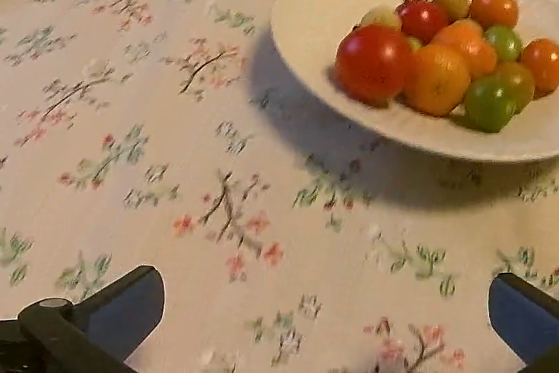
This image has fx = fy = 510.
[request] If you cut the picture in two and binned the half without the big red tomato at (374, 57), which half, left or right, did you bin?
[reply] left
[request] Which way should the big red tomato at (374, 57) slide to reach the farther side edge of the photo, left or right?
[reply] left
